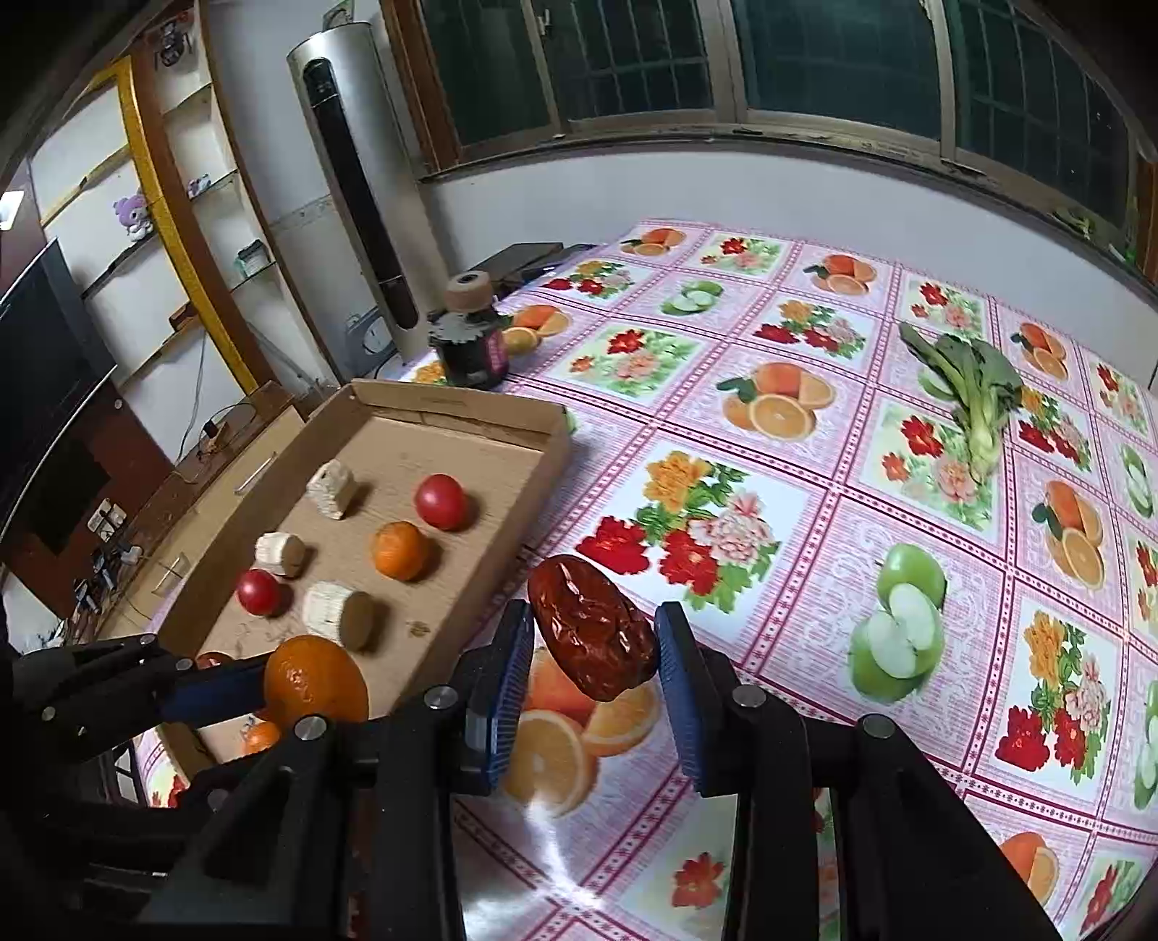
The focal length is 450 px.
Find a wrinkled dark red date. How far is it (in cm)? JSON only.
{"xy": [590, 635], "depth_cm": 10.7}
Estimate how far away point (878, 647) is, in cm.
16.6
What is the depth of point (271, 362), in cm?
160.3
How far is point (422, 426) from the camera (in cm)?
32.4
